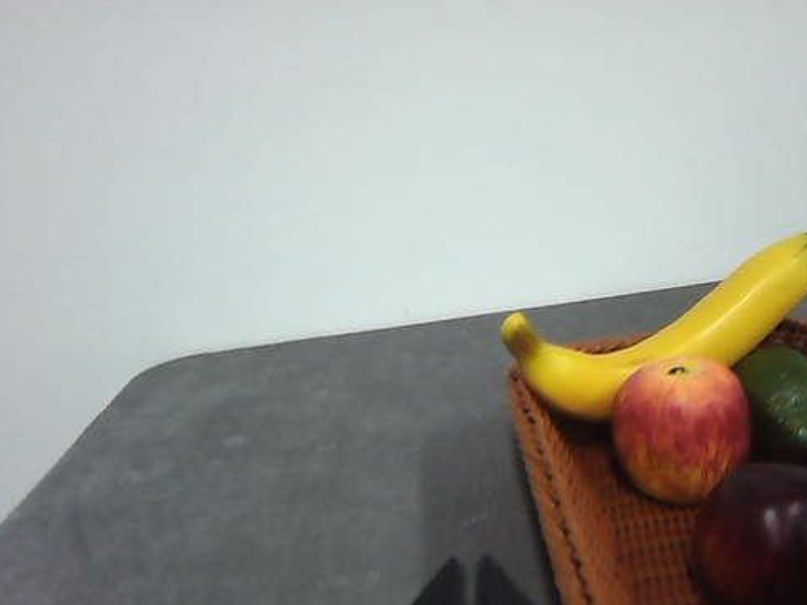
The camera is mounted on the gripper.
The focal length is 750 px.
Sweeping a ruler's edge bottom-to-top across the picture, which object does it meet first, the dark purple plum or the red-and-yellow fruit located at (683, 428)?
the dark purple plum

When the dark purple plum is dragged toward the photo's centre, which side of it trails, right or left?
right

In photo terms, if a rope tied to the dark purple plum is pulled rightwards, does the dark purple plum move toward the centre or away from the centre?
away from the centre

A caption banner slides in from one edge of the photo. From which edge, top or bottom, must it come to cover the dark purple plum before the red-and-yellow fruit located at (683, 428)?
bottom

